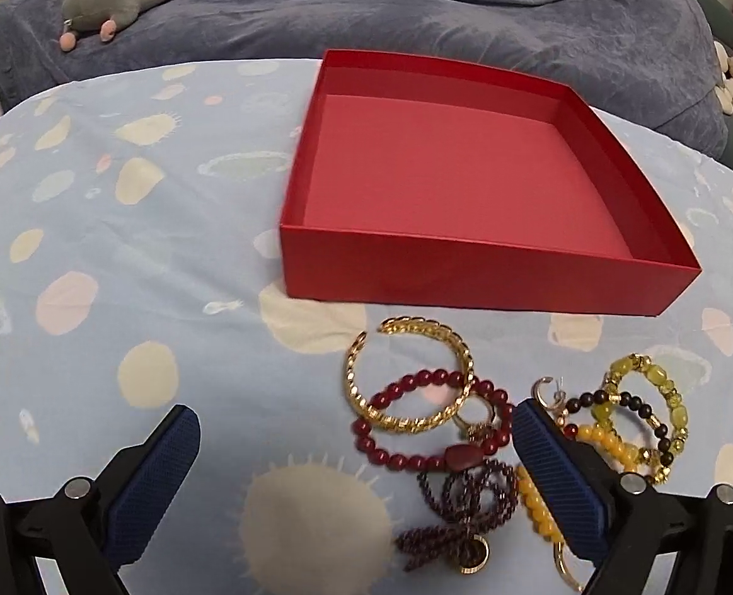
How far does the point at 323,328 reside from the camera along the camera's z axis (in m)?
0.18

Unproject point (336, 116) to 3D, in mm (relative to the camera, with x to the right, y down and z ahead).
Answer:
(-25, -153, 303)

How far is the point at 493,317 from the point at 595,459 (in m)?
0.12

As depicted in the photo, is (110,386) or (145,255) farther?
(145,255)

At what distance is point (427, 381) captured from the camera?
0.17 m

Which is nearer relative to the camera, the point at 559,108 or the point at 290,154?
the point at 290,154

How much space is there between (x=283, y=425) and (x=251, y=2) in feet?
3.40

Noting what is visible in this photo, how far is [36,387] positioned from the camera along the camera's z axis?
0.473 feet

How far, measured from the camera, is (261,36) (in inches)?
26.55

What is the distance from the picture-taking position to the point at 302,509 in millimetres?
136

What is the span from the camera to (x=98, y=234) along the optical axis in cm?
20.9

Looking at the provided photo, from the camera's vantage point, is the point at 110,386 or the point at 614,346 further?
the point at 614,346

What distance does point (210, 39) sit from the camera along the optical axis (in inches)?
26.32

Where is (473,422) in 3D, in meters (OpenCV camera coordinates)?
(0.048, 0.056, 0.163)

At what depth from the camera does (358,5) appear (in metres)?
0.71

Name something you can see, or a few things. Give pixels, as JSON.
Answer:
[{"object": "dark red bead bracelet", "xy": [433, 430]}, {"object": "gold cuff bracelet", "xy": [408, 379]}]

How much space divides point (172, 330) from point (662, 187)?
452 millimetres

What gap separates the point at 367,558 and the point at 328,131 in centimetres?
28.5
